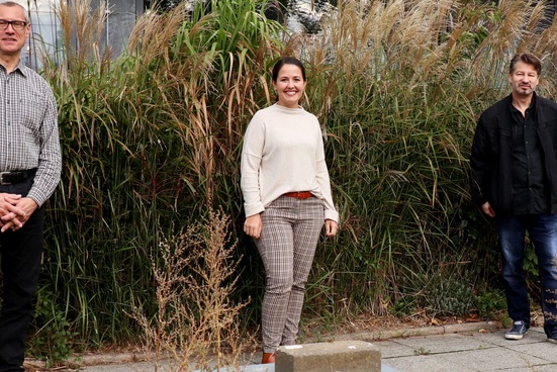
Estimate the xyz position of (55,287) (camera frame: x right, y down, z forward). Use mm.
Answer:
(-1197, 550, 5375)

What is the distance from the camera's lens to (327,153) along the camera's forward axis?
591 cm

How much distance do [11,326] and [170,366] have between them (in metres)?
2.59

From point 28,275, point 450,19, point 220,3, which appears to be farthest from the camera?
point 450,19

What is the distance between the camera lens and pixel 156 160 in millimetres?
5477

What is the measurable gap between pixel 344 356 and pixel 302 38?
3792mm

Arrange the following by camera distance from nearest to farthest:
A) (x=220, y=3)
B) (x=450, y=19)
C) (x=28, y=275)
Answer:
(x=28, y=275)
(x=220, y=3)
(x=450, y=19)

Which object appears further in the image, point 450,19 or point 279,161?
point 450,19

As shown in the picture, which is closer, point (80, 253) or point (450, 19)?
point (80, 253)

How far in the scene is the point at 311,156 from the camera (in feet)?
16.9

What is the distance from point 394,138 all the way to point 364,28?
2.36ft

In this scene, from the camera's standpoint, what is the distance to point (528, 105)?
5.97 metres

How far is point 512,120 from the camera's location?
5973mm

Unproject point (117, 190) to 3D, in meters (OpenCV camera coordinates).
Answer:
(-0.86, 0.03, 5.41)

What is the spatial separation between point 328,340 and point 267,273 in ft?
2.94

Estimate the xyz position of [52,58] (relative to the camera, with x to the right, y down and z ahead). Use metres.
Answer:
(-1.27, -0.71, 5.75)

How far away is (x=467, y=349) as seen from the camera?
567 cm

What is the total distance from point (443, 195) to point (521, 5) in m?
1.63

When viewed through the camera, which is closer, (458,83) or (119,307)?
(119,307)

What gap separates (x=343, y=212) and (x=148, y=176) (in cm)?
118

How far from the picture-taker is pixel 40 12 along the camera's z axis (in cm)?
829

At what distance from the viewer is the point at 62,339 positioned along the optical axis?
5294 millimetres

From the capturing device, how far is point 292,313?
17.0 ft
